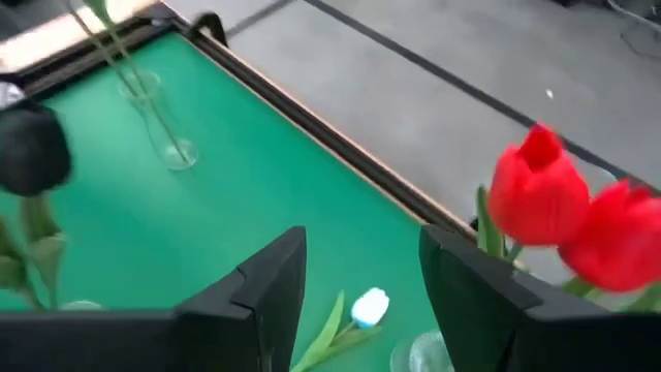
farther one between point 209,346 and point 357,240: Point 357,240.
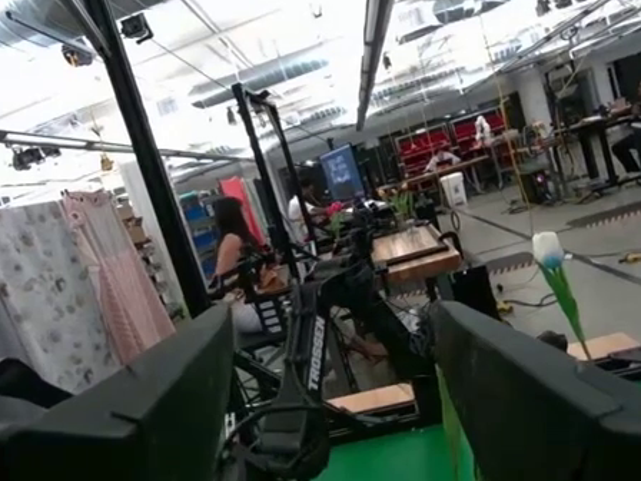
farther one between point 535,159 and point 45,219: Point 535,159.
